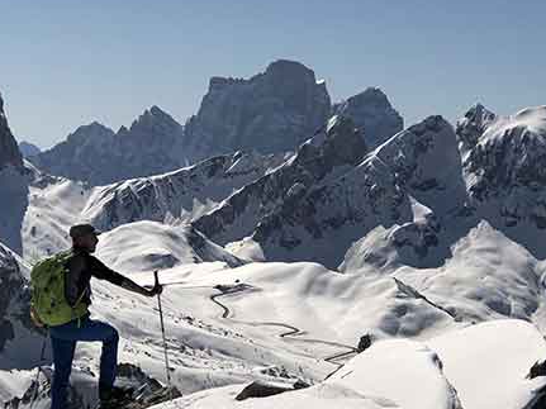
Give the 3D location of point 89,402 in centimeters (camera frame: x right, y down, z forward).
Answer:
(-1449, 1560, 6645)

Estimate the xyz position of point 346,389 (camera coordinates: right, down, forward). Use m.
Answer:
(1.81, 4.56, 20.72)

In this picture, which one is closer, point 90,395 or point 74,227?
point 74,227

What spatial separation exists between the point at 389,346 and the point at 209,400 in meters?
11.1

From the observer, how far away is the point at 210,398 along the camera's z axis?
20594 millimetres

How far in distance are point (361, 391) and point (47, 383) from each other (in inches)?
647

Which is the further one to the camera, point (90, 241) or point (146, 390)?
point (146, 390)

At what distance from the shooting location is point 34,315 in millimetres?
17815

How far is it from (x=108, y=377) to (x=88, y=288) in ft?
7.31

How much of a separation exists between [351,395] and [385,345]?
10.1 meters

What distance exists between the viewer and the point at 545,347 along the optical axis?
122ft

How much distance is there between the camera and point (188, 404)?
785 inches

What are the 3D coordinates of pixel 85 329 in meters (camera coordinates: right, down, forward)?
(-3.87, 2.59, 17.33)

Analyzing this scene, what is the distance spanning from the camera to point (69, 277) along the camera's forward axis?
56.4 ft

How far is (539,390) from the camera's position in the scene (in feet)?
101

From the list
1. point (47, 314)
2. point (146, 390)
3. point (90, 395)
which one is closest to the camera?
point (47, 314)

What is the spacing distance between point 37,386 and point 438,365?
14.9m

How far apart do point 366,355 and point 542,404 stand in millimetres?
7223

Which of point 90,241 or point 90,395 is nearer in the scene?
point 90,241

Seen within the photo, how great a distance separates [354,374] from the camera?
25450mm

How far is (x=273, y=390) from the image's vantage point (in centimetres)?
2197

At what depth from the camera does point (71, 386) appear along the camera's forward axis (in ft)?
211

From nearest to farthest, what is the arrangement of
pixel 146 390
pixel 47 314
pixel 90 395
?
1. pixel 47 314
2. pixel 146 390
3. pixel 90 395
